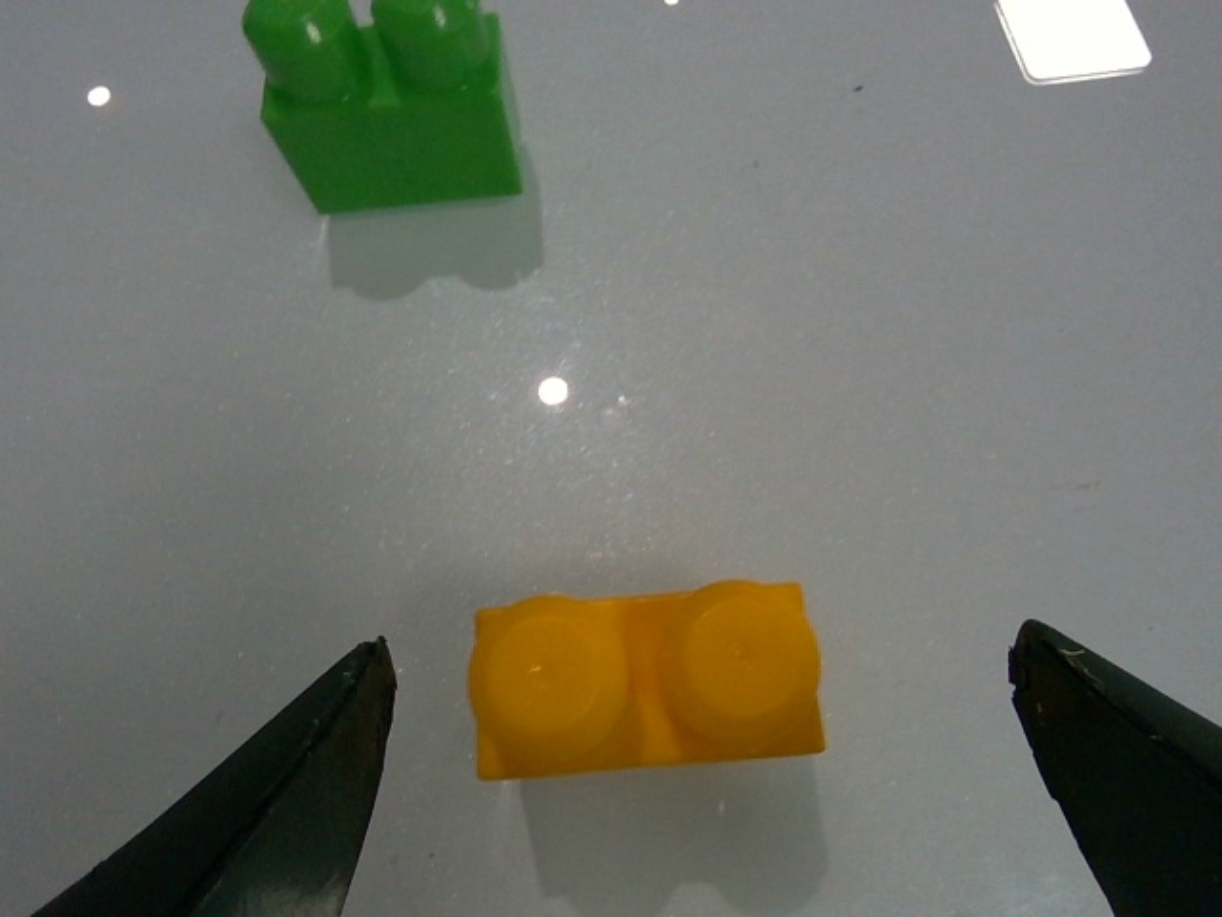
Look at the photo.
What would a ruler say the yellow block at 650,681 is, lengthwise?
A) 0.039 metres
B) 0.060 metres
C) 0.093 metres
B)
